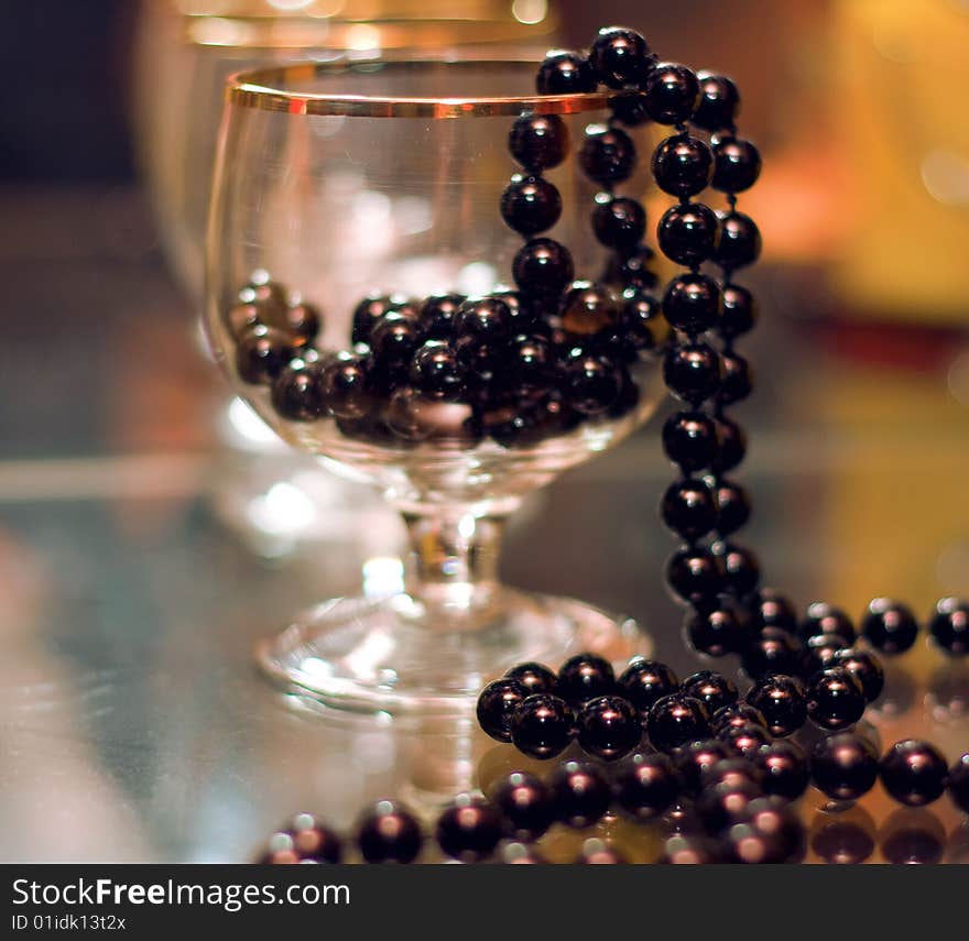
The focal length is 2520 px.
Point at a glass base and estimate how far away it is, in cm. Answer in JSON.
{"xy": [432, 650], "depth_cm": 36.2}
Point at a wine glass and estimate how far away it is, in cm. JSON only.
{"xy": [422, 349], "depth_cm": 33.9}
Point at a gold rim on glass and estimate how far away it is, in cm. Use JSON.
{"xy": [388, 107], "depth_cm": 33.2}
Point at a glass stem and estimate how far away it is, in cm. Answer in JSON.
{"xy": [453, 565], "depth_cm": 37.2}
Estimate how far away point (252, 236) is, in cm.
35.5
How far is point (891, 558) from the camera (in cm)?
42.2
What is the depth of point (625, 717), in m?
0.324
